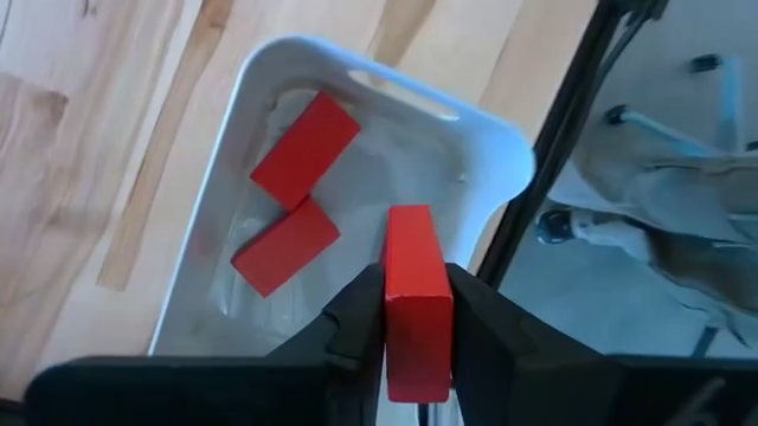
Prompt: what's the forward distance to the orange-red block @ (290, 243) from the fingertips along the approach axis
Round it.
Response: 11 centimeters more.

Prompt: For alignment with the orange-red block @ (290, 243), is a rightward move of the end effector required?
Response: no

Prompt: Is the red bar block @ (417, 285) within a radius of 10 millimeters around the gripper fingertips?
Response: no

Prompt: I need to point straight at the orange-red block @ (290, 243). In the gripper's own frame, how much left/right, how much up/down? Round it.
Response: Go 6 centimeters left and 4 centimeters down.

